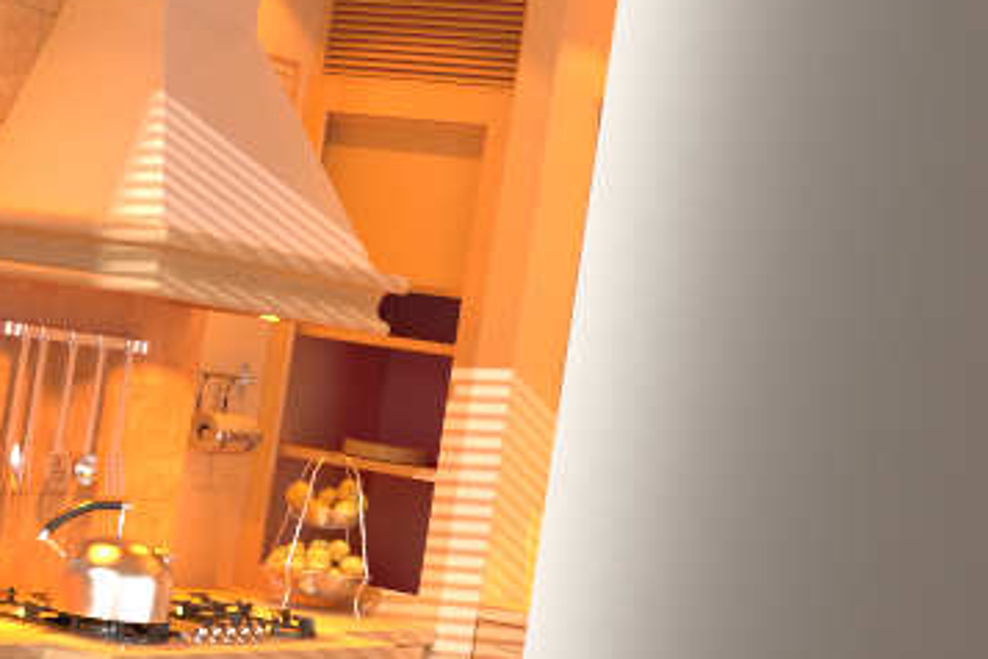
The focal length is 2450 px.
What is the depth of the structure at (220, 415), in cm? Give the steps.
Edge pixels: (240, 363), (240, 453)
True size ≈ 21.9 cm
Size in the image = 453 − 363 = 90 px
Depth = focal length × true size / size in the image = 2450 × 21.9 / 90 = 596.2 cm
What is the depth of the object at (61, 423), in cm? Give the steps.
Edge pixels: (69, 344), (56, 487)
True size ≈ 30.5 cm
Size in the image = √((69 − 56)² + (487 − 344)²) = 144 px
Depth = focal length × true size / size in the image = 2450 × 30.5 / 144 = 518.9 cm
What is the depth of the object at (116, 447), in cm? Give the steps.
Edge pixels: (127, 345), (113, 492)
True size ≈ 32.6 cm
Size in the image = √((127 − 113)² + (492 − 345)²) = 148 px
Depth = focal length × true size / size in the image = 2450 × 32.6 / 148 = 539.7 cm
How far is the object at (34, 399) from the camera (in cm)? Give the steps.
Edge pixels: (46, 333), (21, 487)
True size ≈ 32.4 cm
Size in the image = √((46 − 21)² + (487 − 333)²) = 156 px
Depth = focal length × true size / size in the image = 2450 × 32.4 / 156 = 508.8 cm
